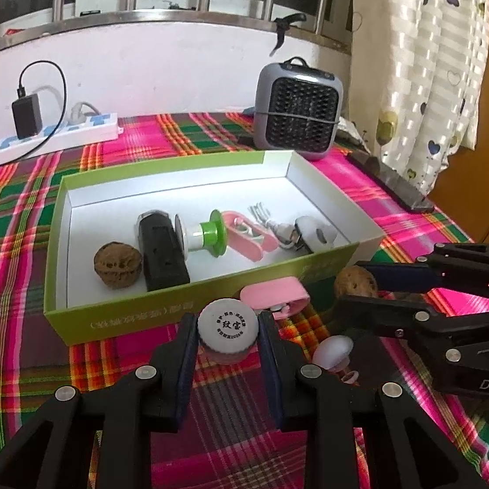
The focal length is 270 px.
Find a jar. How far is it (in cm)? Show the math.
Pixel: (228, 336)
Edge pixels: (223, 299), (234, 361)
Span in the image = sqrt((234 - 223)^2 + (361 - 299)^2) = 63 px
Physical span: about 2.8 cm
Distance from the camera = focal length * physical span / span in the image = 270 * 2.8 / 63 = 12.0 cm
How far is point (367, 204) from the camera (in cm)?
29.3
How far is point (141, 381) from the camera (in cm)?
7.3
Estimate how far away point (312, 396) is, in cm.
6.9
